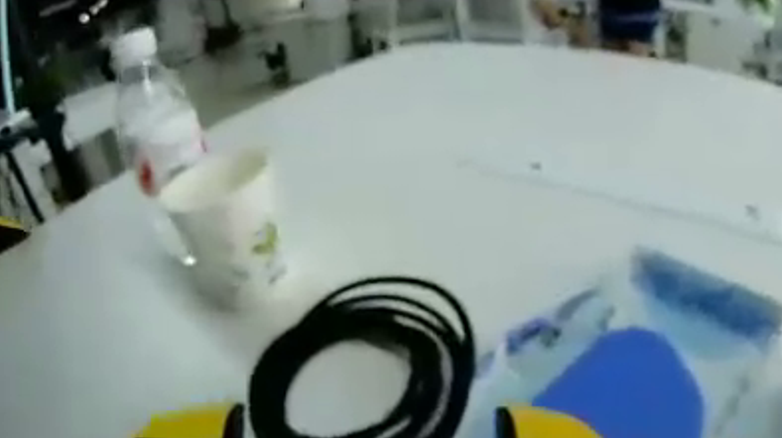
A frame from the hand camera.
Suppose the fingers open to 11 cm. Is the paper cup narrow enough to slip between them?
Yes.
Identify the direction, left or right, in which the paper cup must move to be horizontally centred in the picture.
Right.
